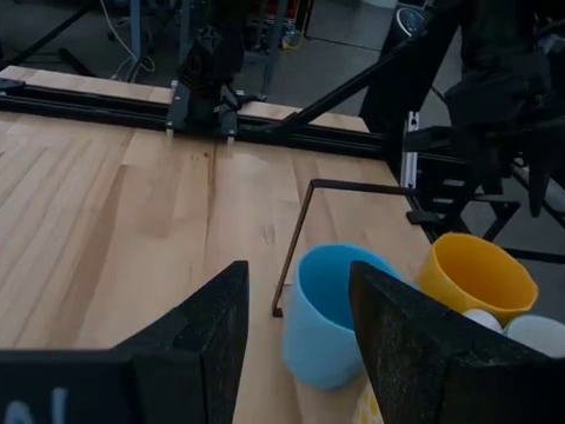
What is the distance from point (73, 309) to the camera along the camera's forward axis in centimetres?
37.9

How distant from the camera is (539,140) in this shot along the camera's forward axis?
0.332 m

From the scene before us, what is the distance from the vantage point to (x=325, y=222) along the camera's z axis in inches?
22.72

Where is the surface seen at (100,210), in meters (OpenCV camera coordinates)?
(-0.241, -0.002, 0.496)

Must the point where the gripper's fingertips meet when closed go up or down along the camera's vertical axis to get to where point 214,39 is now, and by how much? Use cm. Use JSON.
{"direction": "up", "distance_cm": 28.4}

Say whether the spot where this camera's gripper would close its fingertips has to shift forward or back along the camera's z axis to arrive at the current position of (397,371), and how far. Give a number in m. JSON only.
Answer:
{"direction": "back", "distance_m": 0.032}

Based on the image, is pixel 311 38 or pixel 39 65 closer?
pixel 39 65

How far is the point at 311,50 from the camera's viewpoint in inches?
162.80

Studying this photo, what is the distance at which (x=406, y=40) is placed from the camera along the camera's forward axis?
2.114ft

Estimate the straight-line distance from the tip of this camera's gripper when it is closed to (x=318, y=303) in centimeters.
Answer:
24.3

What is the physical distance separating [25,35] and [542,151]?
3.918 m

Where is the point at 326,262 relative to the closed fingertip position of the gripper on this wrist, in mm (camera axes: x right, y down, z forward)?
(30, 22, 216)

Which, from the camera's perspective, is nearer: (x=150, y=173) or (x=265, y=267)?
(x=265, y=267)

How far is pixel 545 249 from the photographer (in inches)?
90.17

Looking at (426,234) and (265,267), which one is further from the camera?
(426,234)

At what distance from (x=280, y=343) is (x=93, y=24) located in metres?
4.223

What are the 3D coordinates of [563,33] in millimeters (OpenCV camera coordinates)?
(253, -161, 350)

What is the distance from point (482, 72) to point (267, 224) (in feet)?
1.038

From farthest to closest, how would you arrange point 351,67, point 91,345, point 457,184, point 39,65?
point 351,67 → point 39,65 → point 457,184 → point 91,345

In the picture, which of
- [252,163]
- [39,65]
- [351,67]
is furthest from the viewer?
[351,67]

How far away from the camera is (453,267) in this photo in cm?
36.9

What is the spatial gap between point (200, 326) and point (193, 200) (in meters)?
0.498

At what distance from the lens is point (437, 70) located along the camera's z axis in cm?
65.8

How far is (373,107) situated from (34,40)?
340.7 centimetres

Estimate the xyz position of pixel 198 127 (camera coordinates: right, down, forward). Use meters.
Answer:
(-0.150, -0.149, 0.672)

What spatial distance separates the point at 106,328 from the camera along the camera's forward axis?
1.218 ft

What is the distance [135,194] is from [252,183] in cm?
18.0
